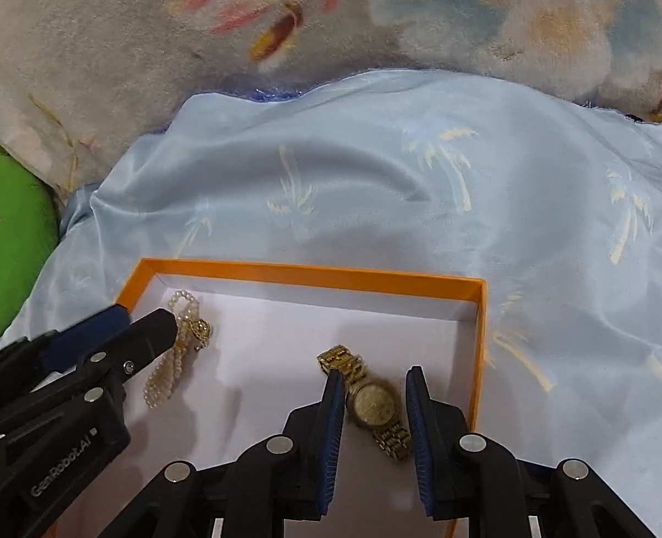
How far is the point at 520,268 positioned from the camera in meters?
0.133

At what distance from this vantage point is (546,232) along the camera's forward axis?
0.128 metres

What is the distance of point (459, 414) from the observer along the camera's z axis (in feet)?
0.276

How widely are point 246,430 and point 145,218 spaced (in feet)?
0.684

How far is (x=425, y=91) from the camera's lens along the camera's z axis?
6.33 inches

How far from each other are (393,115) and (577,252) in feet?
0.366

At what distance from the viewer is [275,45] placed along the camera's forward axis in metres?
0.204

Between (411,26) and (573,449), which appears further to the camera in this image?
(411,26)

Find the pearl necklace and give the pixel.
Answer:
[166, 373]

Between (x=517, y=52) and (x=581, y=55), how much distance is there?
47 mm

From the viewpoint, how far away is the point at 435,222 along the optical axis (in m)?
0.151

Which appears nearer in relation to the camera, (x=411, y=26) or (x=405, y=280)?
(x=405, y=280)

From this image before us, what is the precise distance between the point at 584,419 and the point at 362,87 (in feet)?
0.669

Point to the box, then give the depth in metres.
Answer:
(319, 275), 0.152 metres

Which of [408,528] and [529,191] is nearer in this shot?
[408,528]

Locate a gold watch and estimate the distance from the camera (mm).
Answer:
(374, 403), 127 mm

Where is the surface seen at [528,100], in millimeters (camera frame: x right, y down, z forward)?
(101, -93, 143)

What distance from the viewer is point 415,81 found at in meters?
0.171

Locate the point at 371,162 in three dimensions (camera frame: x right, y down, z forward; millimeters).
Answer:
(19, -52, 161)

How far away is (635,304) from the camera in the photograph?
99mm
